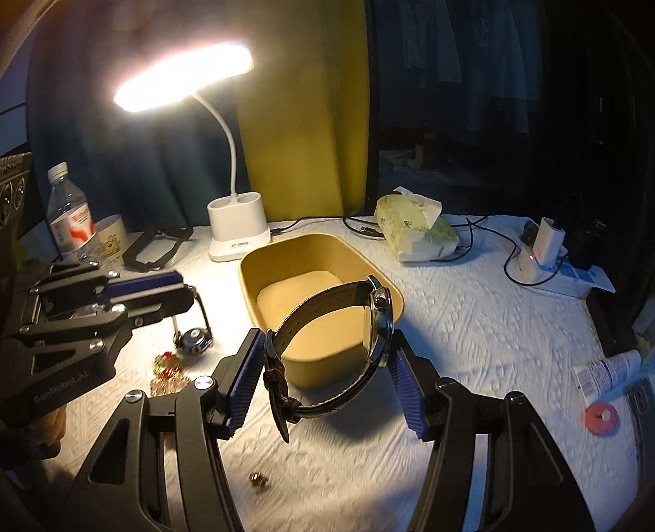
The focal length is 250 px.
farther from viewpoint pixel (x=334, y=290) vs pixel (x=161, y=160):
Pixel (x=161, y=160)
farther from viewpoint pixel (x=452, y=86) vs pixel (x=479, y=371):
Pixel (x=452, y=86)
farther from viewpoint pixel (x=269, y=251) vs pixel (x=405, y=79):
Pixel (x=405, y=79)
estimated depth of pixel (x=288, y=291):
29 cm
